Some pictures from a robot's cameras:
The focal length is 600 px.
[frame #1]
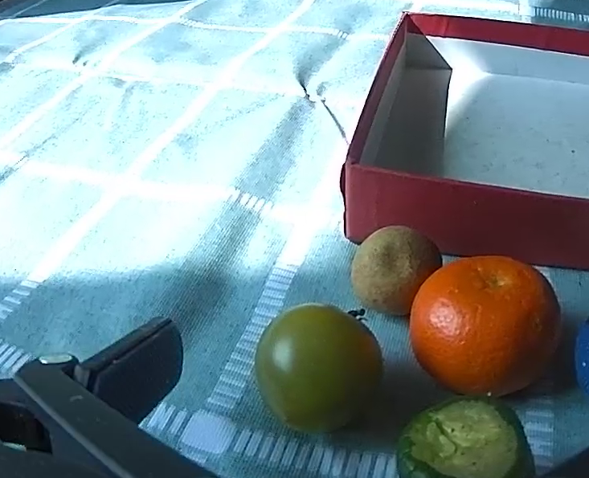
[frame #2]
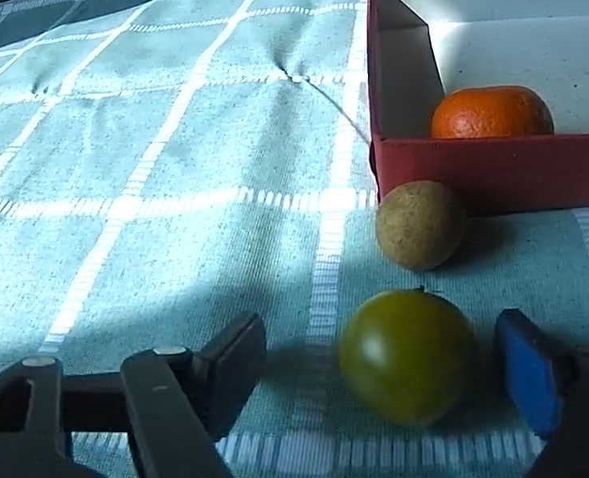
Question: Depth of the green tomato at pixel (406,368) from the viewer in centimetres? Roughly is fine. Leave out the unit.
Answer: 13

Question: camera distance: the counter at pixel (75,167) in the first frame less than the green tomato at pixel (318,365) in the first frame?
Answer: No

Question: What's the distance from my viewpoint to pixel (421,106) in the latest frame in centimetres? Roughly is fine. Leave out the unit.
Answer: 26

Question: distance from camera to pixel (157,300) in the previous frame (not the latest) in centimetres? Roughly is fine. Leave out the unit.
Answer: 20

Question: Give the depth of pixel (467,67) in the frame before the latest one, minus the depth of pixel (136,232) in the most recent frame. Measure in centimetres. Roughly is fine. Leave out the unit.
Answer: 12

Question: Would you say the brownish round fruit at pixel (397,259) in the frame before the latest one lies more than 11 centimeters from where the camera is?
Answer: Yes

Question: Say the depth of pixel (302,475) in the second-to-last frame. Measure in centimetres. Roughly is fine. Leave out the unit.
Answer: 15

